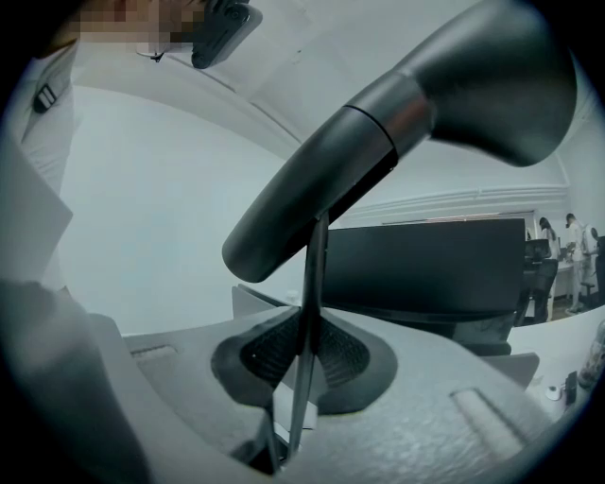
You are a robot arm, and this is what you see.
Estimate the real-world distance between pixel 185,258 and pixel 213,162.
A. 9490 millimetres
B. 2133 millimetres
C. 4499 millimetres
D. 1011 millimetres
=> D. 1011 millimetres
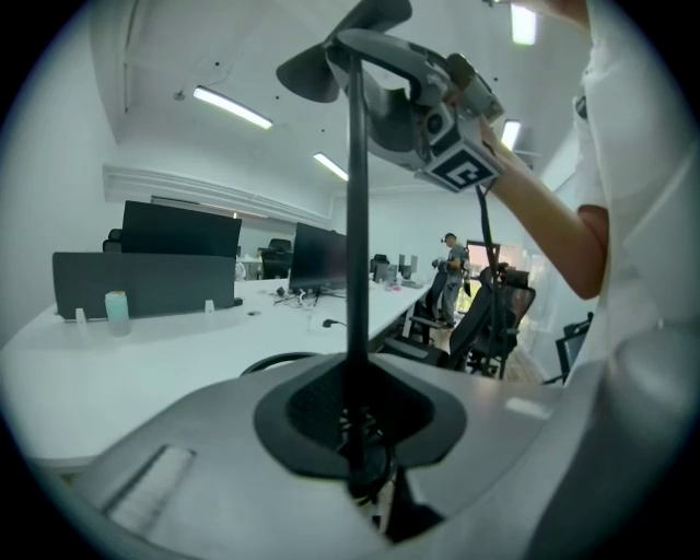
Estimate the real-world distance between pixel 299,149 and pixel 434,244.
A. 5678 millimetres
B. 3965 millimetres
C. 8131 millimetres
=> B. 3965 millimetres
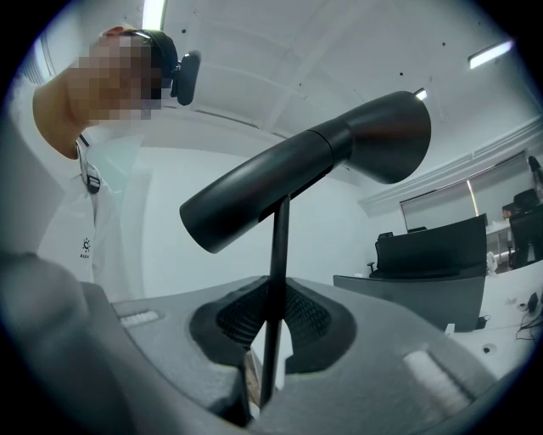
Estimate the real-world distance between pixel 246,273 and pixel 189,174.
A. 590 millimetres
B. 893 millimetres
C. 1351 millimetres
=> C. 1351 millimetres
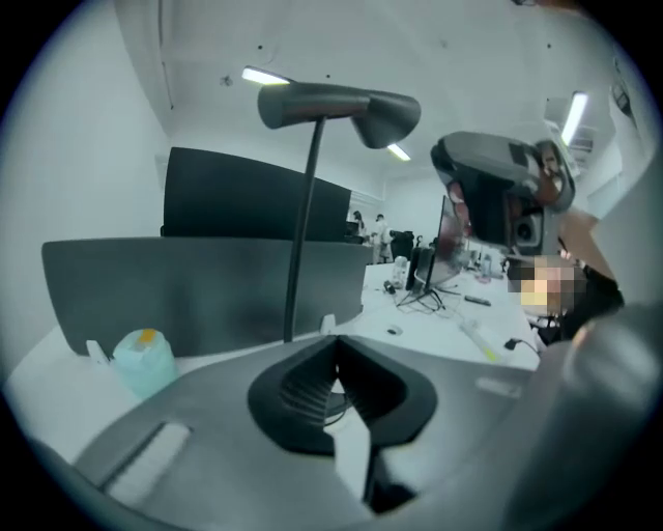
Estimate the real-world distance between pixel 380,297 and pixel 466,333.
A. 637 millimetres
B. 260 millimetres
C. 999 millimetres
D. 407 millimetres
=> D. 407 millimetres
